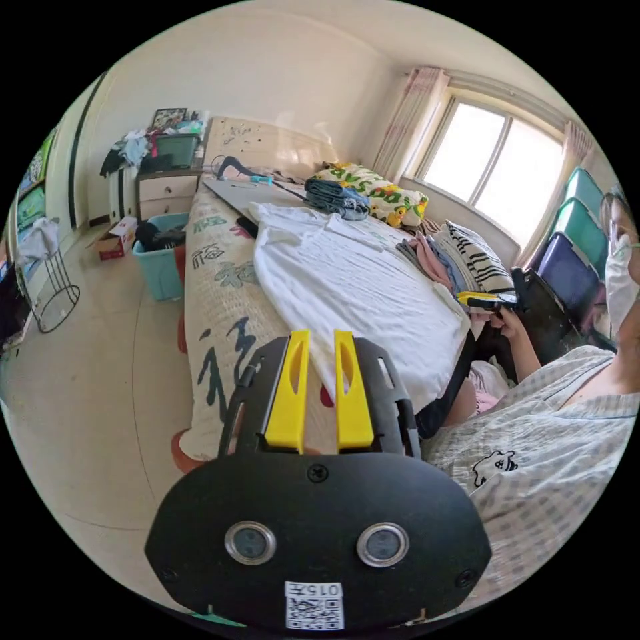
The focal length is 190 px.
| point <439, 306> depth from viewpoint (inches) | 15.5 |
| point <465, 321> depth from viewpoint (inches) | 15.7 |
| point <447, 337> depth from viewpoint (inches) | 12.1 |
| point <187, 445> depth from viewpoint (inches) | 6.4 |
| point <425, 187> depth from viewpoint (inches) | 57.7 |
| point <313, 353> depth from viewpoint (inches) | 7.3 |
